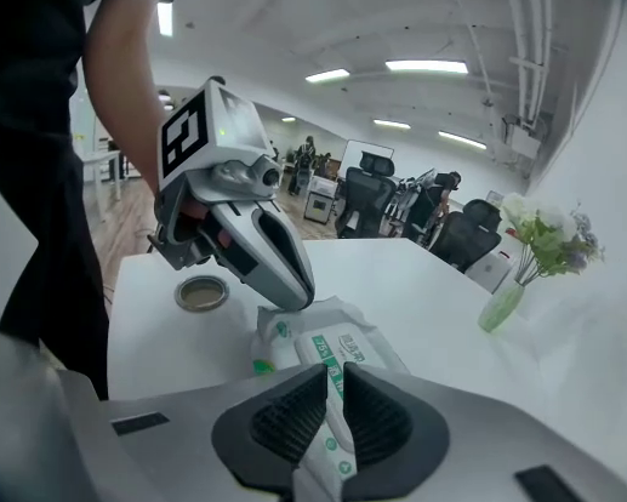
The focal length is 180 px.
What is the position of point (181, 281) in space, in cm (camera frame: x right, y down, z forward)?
(-18.2, 3.8, 22.6)

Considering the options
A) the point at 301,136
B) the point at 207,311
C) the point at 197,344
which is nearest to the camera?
the point at 197,344

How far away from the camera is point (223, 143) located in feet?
0.368

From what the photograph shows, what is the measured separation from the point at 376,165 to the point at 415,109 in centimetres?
432.1

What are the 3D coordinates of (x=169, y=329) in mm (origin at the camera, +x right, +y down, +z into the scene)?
(-158, 79, 163)

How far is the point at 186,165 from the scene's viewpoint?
113 millimetres

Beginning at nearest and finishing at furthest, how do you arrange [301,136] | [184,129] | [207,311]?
[184,129]
[207,311]
[301,136]

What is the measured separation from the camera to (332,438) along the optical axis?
0.249 ft

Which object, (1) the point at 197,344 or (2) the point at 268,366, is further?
(1) the point at 197,344

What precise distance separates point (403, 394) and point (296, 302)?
10.5 cm

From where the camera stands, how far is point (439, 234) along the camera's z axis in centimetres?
130.2

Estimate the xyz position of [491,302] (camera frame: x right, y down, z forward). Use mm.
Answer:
(390, 104, 287)

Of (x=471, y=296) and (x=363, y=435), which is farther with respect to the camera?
(x=471, y=296)

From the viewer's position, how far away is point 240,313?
21.2cm

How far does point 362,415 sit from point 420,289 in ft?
1.281

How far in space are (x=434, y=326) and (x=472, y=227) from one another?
1.300 metres

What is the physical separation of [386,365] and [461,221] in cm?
148.7

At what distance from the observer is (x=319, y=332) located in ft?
0.495

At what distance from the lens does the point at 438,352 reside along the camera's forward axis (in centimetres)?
21.8

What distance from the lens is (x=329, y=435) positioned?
0.254 feet

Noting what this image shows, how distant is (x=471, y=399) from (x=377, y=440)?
0.146 ft

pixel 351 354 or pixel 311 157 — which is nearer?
pixel 351 354

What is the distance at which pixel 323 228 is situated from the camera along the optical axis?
3336mm
